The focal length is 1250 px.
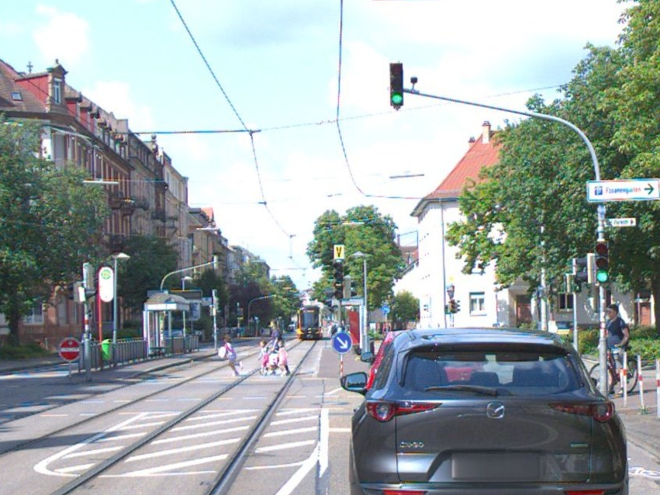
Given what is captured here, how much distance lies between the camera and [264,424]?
20.0m

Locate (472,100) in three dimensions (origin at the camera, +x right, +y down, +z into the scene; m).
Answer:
(3.29, -3.22, 28.79)

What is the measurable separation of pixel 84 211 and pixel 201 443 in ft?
187

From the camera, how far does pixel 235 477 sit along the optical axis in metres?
12.9

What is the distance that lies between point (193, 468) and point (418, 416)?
22.6 feet

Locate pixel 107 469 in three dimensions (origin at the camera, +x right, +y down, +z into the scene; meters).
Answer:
(-2.48, 2.36, 14.19)

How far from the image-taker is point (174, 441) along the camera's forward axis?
1718cm

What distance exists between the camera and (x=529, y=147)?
44.9 m

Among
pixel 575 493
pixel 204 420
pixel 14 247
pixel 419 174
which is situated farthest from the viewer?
pixel 14 247

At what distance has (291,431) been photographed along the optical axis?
18.3m

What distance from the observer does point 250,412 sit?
74.8 ft

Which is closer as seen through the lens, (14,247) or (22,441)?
(22,441)

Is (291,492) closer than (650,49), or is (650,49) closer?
(291,492)

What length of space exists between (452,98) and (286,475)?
44.9 feet

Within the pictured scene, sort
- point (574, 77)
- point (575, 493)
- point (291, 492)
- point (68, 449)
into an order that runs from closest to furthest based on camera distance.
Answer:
point (575, 493) → point (291, 492) → point (68, 449) → point (574, 77)

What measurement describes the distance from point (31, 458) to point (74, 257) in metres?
60.1

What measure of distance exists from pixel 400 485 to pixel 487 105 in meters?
18.6

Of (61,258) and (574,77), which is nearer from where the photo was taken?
(574,77)

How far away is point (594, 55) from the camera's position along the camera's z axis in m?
52.7

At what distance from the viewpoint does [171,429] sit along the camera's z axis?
1952cm

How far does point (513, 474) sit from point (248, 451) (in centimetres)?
860

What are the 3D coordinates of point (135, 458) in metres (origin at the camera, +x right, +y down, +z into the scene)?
(-2.29, 2.38, 14.96)

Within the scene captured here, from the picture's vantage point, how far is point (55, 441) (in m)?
17.9
